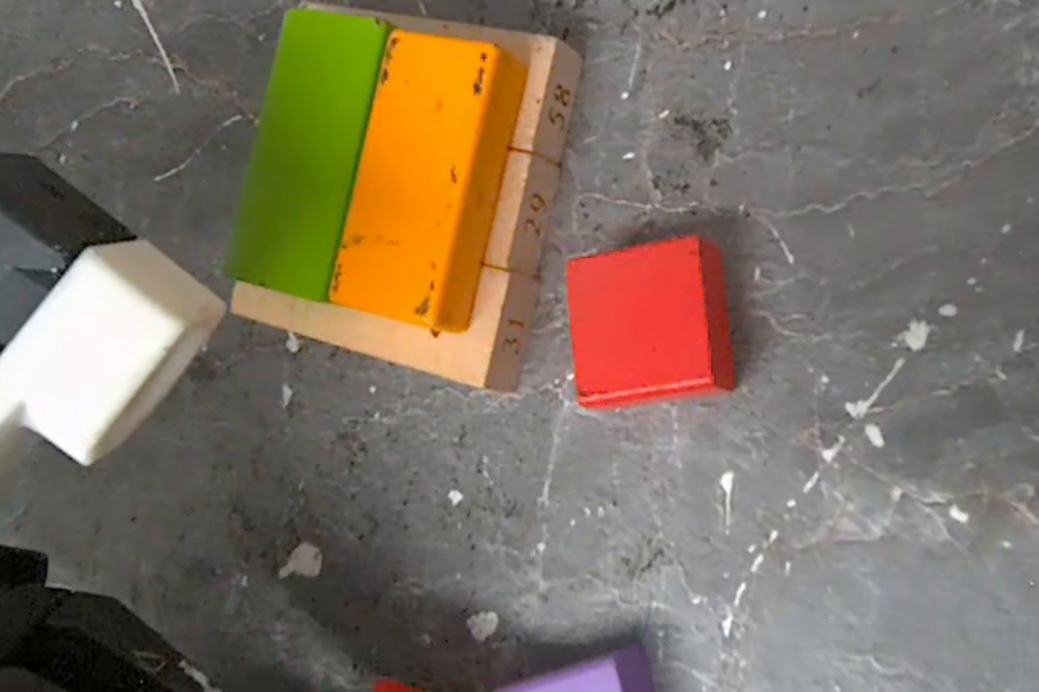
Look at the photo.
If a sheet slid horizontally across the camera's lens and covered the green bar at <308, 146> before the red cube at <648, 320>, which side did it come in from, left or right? left
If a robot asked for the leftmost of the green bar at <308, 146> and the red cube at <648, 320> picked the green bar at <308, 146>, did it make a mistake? no
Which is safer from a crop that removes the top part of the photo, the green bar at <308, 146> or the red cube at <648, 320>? the red cube
